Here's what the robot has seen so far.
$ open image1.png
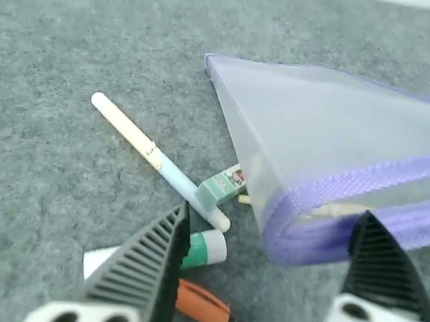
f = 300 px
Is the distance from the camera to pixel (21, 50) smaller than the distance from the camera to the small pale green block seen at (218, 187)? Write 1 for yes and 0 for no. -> 0
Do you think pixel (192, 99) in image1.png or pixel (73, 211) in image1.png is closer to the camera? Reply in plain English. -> Pixel (73, 211) in image1.png is nearer the lens.
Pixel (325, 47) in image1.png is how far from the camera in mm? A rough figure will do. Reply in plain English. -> Roughly 363 millimeters.
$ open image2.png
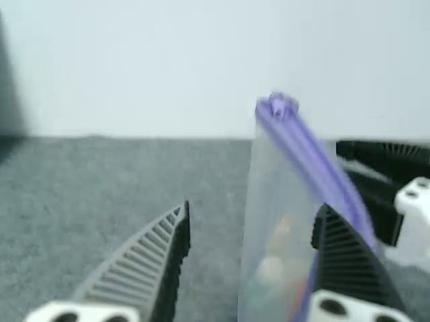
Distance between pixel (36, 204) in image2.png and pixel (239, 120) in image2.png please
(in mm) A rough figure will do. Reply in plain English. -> Roughly 359 millimeters.
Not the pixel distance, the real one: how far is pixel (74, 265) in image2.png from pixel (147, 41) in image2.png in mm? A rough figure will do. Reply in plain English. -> My estimate is 332 millimeters.
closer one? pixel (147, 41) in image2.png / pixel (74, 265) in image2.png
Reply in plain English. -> Looks like pixel (74, 265) in image2.png.
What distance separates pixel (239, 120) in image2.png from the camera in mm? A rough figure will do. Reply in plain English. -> 577 millimeters, roughly.
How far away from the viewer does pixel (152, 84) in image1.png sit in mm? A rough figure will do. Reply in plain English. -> Pixel (152, 84) in image1.png sits about 267 millimeters away.
